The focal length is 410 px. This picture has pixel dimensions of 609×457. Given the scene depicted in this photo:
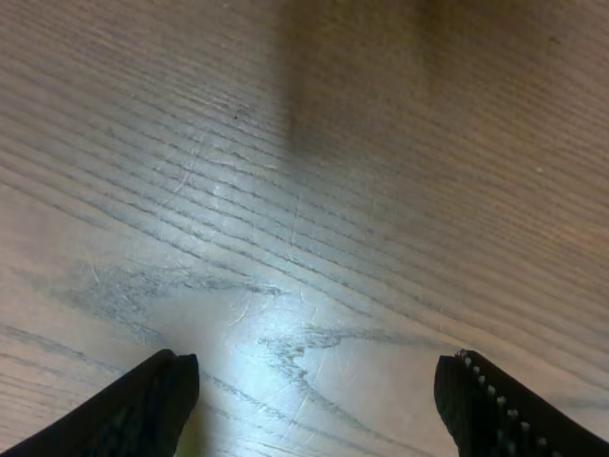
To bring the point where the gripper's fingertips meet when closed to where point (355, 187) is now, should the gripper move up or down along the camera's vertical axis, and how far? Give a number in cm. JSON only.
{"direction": "up", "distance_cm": 5.2}

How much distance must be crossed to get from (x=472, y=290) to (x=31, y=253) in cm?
21.3

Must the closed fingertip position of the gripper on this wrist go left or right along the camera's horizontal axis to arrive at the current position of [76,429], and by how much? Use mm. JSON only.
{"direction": "left", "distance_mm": 36}

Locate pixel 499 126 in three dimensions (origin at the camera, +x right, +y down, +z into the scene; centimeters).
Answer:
(8.5, -4.4, 17.5)

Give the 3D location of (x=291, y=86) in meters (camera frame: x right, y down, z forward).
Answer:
(-0.005, -0.058, 0.169)

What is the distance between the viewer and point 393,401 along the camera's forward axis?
9.02 inches

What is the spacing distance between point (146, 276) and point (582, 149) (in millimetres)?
209

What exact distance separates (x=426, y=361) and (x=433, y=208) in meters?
0.09

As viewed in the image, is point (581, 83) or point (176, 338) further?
point (176, 338)

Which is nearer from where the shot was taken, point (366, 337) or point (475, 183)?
point (475, 183)

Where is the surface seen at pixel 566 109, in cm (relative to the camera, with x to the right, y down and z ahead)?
(11.3, -5.1, 17.3)

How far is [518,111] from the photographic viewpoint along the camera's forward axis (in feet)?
0.57

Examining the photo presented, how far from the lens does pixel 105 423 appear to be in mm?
64

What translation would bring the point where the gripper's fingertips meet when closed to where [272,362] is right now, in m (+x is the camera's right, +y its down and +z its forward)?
(-0.019, 0.037, 0.123)

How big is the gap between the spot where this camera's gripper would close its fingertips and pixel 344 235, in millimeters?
104

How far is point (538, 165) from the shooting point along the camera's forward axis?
182 mm

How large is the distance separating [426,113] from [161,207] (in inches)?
4.86

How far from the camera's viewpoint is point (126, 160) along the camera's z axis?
0.589ft

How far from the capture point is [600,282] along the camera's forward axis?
203 millimetres

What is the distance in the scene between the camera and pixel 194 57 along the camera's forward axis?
0.542 feet

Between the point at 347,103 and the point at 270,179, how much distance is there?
46mm

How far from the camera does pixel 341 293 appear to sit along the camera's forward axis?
204 mm

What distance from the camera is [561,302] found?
0.21 m

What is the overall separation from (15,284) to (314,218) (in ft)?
0.48
